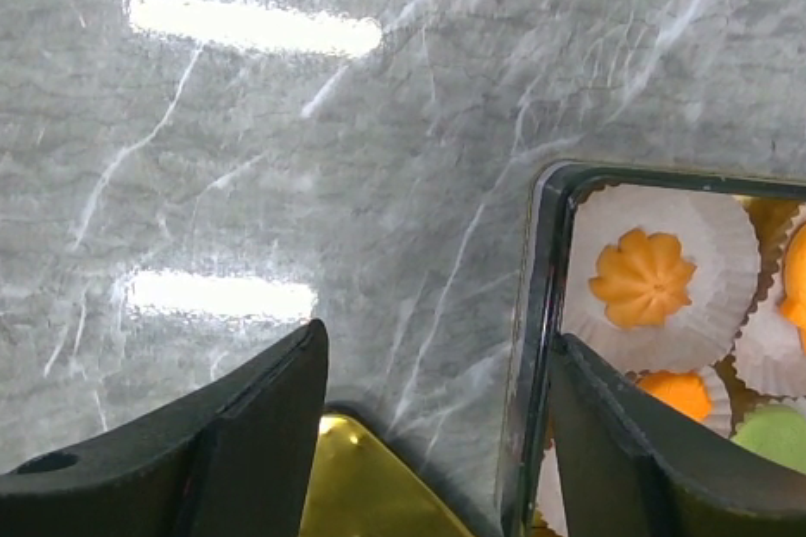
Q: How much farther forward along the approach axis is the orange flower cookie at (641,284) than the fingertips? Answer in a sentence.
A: Ignoring sideways offset, the orange flower cookie at (641,284) is ahead of the fingertips along the approach axis by 88 mm.
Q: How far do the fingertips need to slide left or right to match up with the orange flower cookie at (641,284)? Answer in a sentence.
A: The horizontal offset in the image from the tool tip to the orange flower cookie at (641,284) is 77 mm right.
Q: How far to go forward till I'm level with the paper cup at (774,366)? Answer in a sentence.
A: Only counting the approach direction, the paper cup at (774,366) is forward of the fingertip plane by 70 mm.
